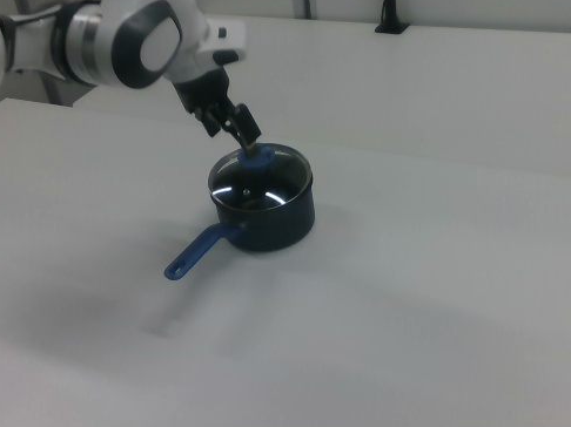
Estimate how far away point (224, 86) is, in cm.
99.7
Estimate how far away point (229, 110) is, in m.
0.998
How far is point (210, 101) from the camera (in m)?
0.991
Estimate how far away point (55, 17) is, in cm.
86.3
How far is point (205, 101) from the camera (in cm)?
98.8
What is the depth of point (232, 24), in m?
0.957
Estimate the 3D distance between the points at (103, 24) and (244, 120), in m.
0.256
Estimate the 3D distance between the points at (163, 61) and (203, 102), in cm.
14.2
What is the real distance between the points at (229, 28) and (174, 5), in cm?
9.9
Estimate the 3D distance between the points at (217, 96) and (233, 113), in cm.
3.2
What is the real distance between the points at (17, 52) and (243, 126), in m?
0.316
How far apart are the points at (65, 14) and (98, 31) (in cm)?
7.0
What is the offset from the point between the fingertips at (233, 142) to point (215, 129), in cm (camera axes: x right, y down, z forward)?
-3.0, -2.1, 2.3
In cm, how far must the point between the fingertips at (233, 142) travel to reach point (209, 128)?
4.6
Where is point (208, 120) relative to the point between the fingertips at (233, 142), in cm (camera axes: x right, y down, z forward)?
-3.9, -3.5, 0.5
